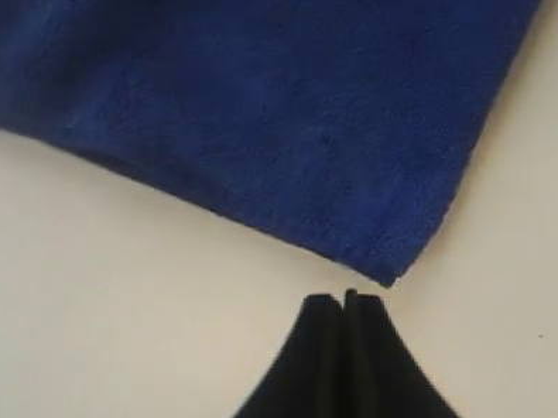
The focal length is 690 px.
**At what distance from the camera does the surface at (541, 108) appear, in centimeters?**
21.5 cm

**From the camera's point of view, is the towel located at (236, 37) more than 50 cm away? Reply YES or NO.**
NO

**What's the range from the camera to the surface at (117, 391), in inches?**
9.9 in

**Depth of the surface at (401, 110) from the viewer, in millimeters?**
220 mm

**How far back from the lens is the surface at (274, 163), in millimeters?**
229 mm

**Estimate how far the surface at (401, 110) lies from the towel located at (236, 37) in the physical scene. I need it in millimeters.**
59 mm

